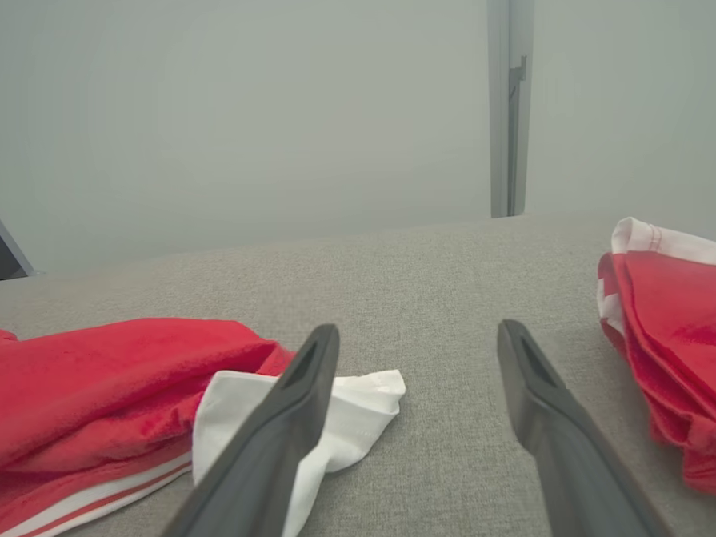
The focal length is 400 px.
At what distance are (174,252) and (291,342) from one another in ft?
2.170

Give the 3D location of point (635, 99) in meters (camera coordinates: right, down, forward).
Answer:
(0.454, -0.281, 0.611)

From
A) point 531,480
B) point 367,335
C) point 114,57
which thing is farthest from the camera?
point 114,57

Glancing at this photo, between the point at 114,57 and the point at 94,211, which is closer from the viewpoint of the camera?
the point at 114,57

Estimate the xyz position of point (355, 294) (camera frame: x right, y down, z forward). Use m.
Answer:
(-0.002, 0.021, 0.318)

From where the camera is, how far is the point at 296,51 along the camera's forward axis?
2.125 ft

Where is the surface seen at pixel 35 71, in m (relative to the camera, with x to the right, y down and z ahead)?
(-0.517, -0.316, 0.709)

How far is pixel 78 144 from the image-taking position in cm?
76.2

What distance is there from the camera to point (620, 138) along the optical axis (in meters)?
0.643

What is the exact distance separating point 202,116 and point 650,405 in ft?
2.455

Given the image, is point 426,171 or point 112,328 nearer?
point 112,328

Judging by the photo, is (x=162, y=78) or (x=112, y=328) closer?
(x=112, y=328)

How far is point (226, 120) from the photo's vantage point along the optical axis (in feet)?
2.332

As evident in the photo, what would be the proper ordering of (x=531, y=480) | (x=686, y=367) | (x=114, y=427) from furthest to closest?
1. (x=114, y=427)
2. (x=531, y=480)
3. (x=686, y=367)

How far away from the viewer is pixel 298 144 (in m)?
0.715

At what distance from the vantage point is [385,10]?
604 millimetres

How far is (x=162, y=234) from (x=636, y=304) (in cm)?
84.2

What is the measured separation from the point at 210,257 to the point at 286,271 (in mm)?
124

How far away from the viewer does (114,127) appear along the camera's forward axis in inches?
29.11

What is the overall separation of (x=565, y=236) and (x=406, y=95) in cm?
40.1

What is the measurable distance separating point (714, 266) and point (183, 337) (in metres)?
0.303

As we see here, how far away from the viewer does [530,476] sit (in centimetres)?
16.5

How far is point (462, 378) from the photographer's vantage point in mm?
220
